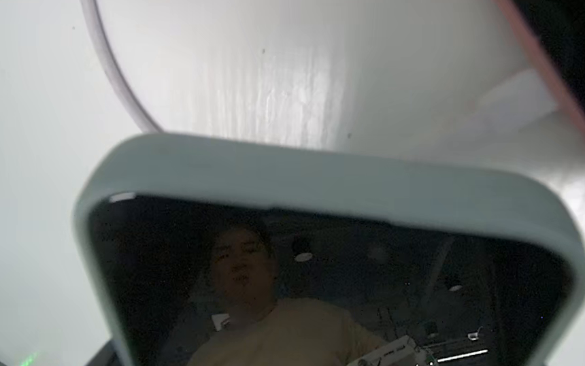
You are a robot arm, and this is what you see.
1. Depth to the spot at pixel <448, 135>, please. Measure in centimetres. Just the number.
11.6
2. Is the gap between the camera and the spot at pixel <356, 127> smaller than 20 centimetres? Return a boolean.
True
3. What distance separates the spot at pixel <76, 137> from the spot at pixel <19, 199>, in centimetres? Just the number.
6.7
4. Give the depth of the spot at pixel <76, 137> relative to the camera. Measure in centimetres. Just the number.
18.6
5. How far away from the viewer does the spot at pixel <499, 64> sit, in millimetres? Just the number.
102
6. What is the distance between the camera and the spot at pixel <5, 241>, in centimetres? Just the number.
25.9
